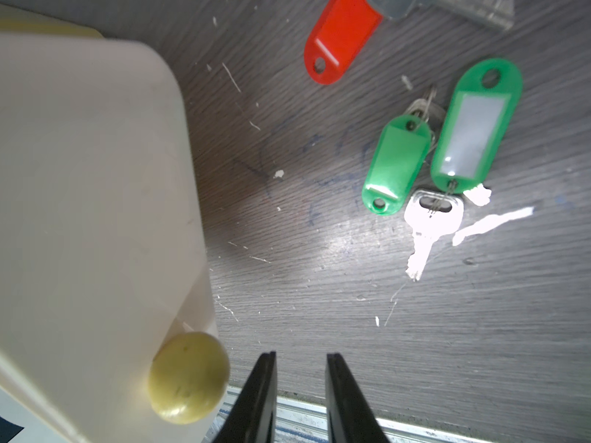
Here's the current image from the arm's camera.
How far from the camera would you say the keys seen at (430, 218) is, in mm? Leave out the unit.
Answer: 123
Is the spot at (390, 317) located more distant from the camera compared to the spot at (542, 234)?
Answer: yes
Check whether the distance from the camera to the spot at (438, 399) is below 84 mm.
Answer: no
